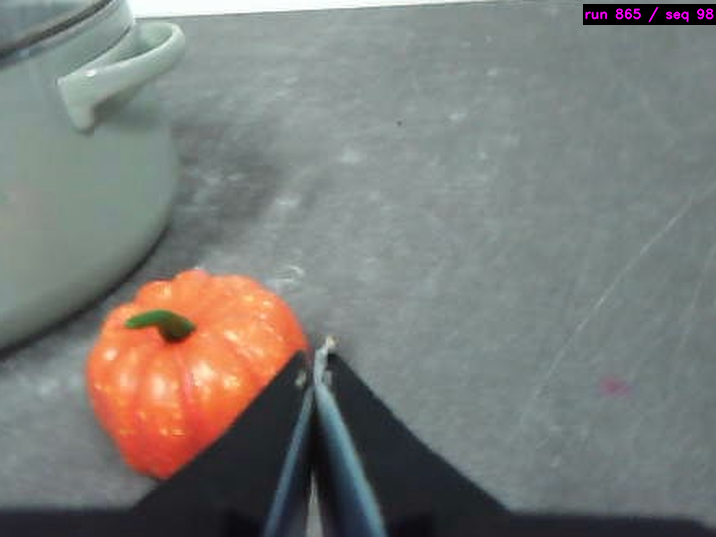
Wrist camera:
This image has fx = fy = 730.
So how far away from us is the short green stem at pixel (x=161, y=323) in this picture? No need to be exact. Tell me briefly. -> Looks like 26 cm.
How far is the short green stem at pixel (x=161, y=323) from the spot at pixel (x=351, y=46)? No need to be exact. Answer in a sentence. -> They're about 47 cm apart.
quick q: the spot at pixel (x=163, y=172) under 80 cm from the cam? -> Yes.
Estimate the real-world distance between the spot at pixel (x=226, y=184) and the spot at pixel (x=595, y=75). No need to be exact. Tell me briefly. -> Straight line: 28 cm.
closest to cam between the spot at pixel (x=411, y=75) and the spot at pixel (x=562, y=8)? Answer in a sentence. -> The spot at pixel (x=411, y=75) is nearer.
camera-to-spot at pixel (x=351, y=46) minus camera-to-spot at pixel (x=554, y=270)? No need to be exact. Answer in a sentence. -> The spot at pixel (x=351, y=46) is 31 cm farther back.
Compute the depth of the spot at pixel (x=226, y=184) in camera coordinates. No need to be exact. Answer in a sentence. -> The depth is 47 cm.
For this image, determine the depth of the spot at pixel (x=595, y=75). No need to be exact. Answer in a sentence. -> The spot at pixel (x=595, y=75) sits about 55 cm away.
